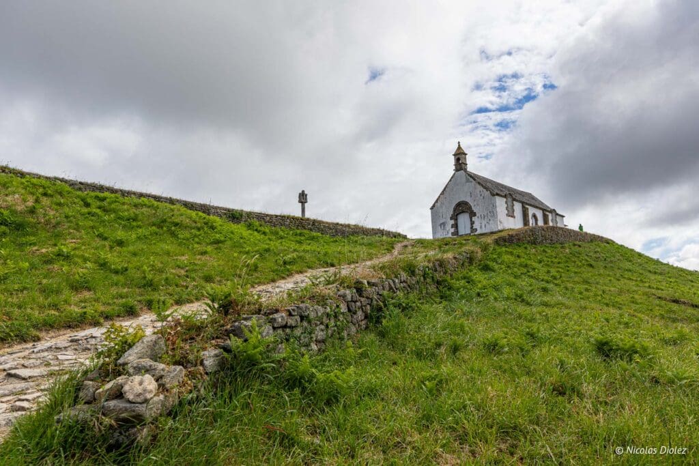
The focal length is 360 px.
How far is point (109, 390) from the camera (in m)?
2.980
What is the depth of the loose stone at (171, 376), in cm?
327.5
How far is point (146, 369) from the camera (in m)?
3.213
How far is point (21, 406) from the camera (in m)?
3.455
